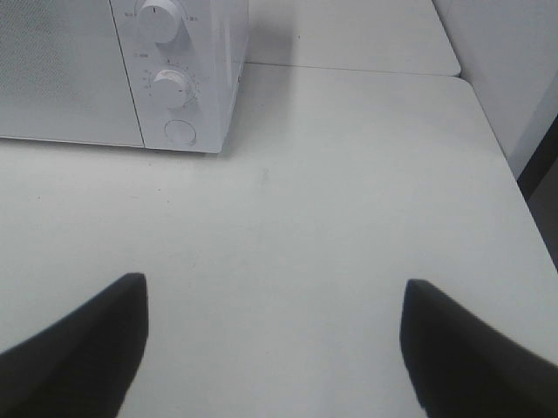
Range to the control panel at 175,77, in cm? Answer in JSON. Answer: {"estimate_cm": 43.4}
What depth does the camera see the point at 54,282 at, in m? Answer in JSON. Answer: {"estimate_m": 0.412}
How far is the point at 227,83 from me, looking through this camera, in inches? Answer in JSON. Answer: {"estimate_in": 20.1}
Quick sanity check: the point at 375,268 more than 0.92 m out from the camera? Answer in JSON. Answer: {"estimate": false}
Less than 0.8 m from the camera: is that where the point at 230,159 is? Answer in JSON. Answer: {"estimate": true}
